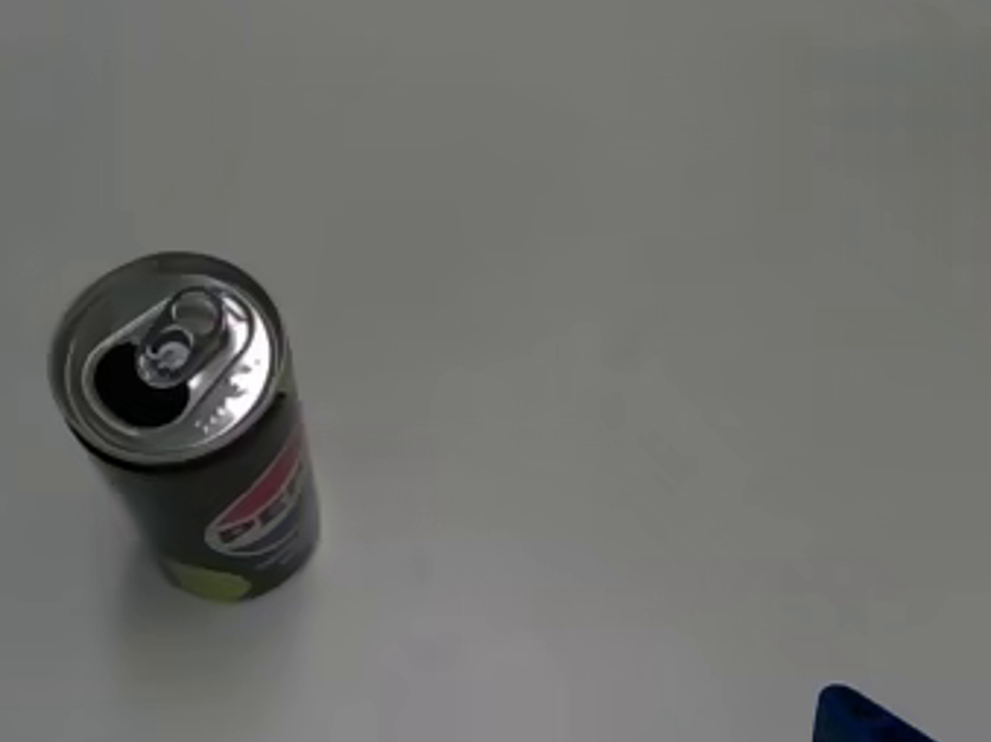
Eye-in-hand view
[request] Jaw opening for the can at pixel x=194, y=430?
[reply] My estimate is 4.4 centimeters.
